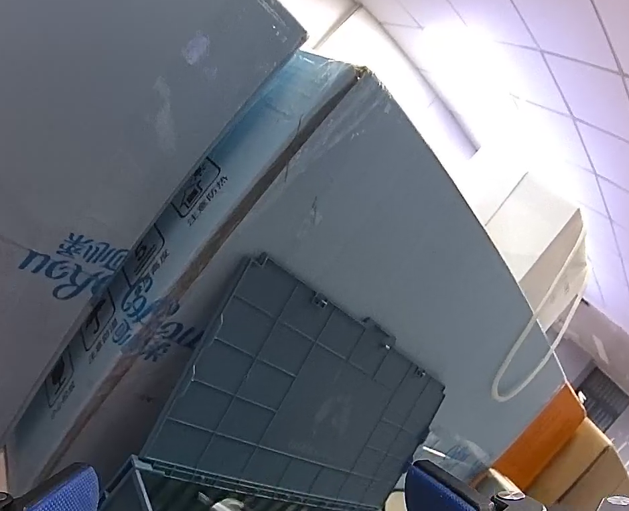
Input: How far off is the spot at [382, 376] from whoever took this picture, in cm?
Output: 27.5
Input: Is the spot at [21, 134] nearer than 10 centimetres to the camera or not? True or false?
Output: false
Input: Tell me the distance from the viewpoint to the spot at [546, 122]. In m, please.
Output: 3.319
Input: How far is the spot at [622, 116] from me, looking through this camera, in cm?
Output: 245.8
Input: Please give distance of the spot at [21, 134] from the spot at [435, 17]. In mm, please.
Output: 3633
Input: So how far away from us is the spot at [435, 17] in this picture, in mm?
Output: 3220
